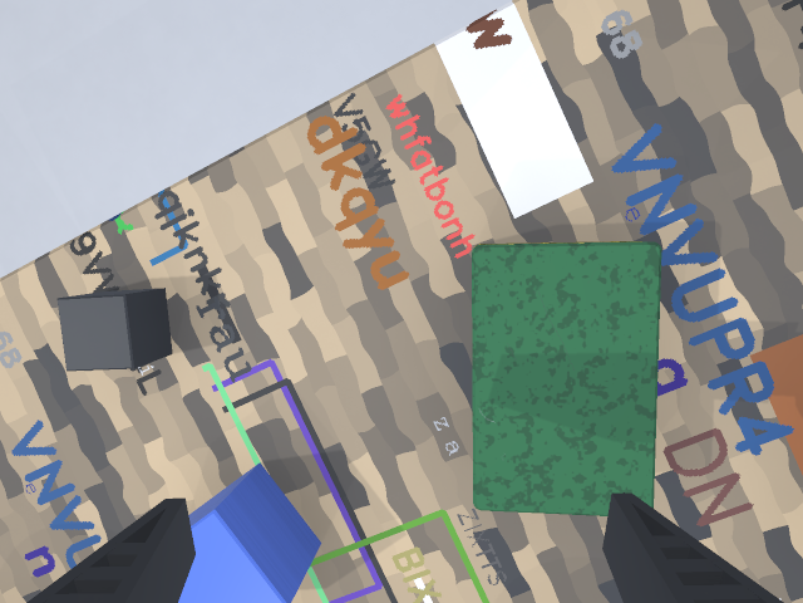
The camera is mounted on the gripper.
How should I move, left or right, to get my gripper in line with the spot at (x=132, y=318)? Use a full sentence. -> Aligning the TCP with the spot at (x=132, y=318) requires a shift to the left.
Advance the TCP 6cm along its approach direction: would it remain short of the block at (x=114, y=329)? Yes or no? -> yes
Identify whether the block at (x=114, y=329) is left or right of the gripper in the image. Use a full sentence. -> For alignment with the block at (x=114, y=329), the direction of travel is left.
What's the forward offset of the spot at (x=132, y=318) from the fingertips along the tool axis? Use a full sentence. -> Along the gripper's pointing direction, the spot at (x=132, y=318) lies ahead of the fingertips by 100mm.
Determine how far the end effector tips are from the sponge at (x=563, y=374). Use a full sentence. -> The sponge at (x=563, y=374) is located 86mm from the end effector's fingertips.
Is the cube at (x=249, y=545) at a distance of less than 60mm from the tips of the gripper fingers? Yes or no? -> no
